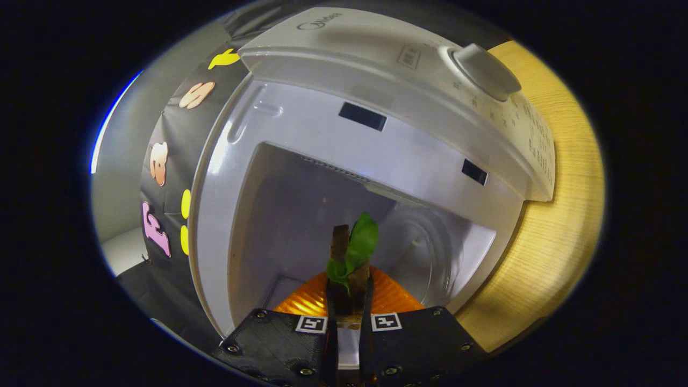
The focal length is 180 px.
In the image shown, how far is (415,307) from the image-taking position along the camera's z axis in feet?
0.246

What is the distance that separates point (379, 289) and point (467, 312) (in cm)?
13.1

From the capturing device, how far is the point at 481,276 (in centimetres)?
11.0

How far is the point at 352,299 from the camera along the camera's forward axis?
0.097 m

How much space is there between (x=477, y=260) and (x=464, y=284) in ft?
0.084

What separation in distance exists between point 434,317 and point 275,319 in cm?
7.4

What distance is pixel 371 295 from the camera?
0.290 feet

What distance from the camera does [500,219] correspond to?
0.319 ft

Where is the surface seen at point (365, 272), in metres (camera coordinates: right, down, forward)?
(0.011, 0.053, 0.105)

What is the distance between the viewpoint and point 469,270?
0.361 feet

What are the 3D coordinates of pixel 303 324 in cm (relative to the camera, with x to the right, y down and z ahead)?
(-2.0, 6.3, 5.8)

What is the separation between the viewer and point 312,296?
0.090 metres

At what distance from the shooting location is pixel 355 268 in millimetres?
105
